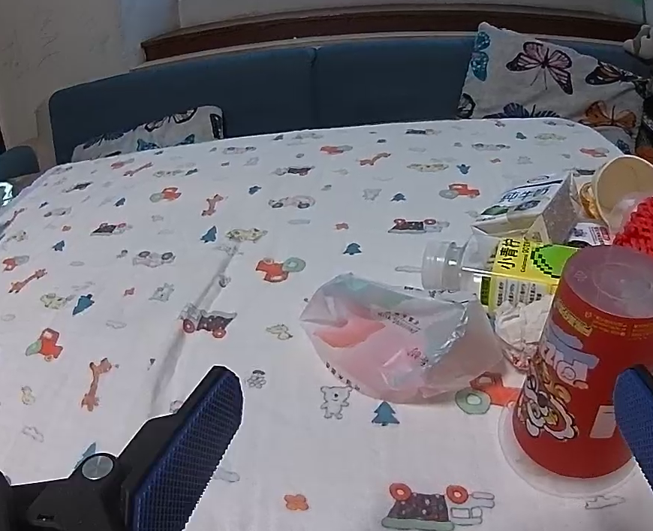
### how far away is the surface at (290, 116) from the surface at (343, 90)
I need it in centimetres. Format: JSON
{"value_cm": 18.9}

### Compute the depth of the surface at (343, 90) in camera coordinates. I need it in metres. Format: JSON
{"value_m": 1.377}

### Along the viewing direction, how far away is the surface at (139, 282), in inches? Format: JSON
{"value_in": 16.8}

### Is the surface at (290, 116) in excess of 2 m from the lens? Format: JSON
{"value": false}

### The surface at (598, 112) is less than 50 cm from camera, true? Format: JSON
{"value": false}

